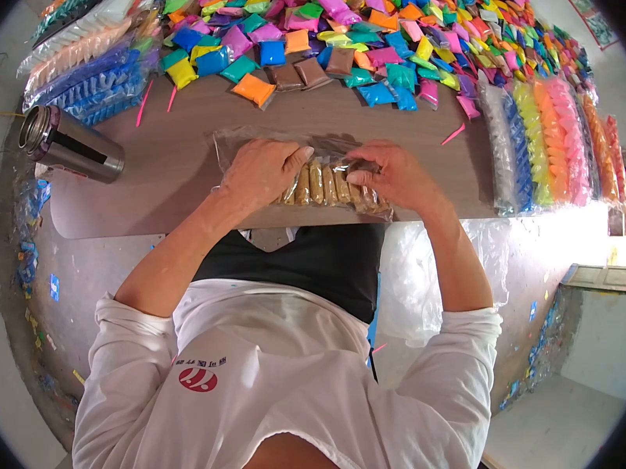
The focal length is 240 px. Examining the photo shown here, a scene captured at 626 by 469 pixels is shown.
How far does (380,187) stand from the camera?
0.977ft

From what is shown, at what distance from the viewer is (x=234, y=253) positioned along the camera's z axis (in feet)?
1.542

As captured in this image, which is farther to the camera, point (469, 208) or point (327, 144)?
point (469, 208)

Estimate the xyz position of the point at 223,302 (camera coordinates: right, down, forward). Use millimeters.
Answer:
(-147, 114, 369)

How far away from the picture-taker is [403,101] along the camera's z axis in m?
0.382

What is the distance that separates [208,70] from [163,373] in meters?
0.488

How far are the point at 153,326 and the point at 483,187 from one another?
0.645 meters

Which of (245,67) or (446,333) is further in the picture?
(245,67)

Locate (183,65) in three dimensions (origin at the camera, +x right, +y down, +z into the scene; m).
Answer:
(-0.242, -0.319, 0.320)

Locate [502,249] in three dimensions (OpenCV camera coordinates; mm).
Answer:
(734, 63, 714)

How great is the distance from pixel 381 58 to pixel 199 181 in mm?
401

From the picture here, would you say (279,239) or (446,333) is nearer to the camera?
(446,333)

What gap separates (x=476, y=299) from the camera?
0.271 metres

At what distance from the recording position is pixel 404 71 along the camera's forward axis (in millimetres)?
356

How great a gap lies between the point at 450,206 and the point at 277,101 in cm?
32.0

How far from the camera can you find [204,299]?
392 millimetres

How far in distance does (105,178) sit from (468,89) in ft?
2.547

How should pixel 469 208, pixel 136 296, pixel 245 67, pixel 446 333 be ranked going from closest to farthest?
pixel 136 296
pixel 446 333
pixel 245 67
pixel 469 208

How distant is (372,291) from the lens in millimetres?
459

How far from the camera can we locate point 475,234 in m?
0.598

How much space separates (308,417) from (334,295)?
0.250m

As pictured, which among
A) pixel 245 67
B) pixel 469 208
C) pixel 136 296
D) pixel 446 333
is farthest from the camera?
pixel 469 208

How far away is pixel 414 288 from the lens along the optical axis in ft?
2.188
